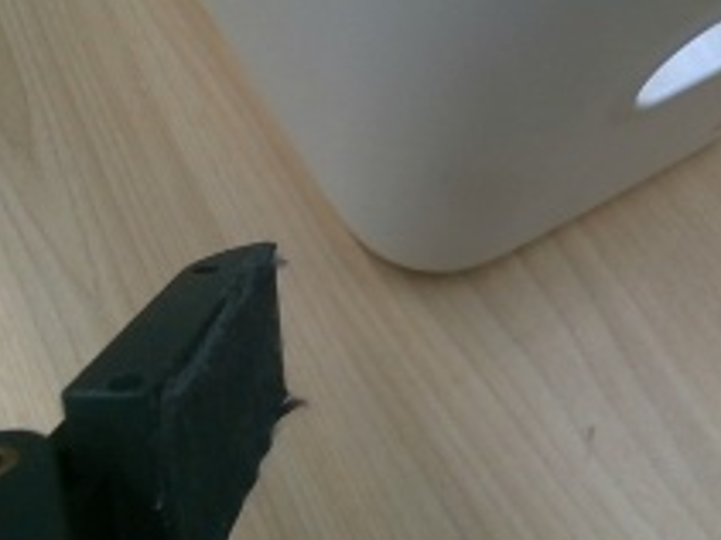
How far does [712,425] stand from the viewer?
0.215m

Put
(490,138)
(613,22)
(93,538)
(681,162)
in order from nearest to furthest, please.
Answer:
(93,538) → (613,22) → (490,138) → (681,162)

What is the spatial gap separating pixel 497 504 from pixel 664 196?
119 mm

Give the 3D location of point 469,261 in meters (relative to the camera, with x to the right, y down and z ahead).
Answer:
(0.032, -0.002, 0.210)

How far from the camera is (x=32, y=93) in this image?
0.791ft

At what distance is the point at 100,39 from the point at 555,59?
174 mm

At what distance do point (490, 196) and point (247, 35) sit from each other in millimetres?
87

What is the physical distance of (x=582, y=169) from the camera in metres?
0.184

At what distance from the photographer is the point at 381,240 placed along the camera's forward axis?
0.678ft

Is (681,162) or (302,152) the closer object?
(302,152)

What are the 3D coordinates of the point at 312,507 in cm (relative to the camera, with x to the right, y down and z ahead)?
(-1.2, 6.2, 20.1)

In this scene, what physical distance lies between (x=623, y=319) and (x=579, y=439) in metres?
0.041

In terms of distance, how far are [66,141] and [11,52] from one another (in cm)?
3.7

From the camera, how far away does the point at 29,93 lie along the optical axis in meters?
0.241

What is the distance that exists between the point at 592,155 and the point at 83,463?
5.63 inches

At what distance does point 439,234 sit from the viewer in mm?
192

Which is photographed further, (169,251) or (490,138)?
(169,251)

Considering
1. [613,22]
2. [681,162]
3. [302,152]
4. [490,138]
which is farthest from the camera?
[681,162]

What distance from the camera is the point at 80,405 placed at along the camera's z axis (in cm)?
6.9

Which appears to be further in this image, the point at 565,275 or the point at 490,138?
the point at 565,275

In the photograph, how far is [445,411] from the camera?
21.2 cm

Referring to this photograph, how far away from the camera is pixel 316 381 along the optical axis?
21.4cm

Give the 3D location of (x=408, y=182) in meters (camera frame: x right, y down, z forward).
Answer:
(0.012, -0.021, 0.175)
